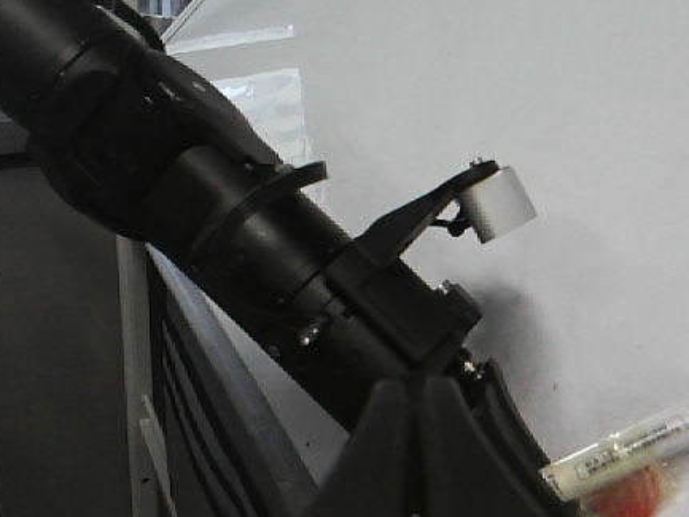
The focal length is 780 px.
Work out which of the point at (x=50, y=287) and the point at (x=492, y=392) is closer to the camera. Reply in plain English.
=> The nearer one is the point at (x=492, y=392).
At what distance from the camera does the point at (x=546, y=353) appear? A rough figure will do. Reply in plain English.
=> Around 14 inches.
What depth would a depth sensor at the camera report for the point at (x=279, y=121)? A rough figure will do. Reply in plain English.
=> About 25 inches.
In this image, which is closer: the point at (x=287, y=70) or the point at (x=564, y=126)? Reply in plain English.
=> The point at (x=564, y=126) sits closer.
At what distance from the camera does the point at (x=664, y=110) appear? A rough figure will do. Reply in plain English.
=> Somewhere near 14 inches.
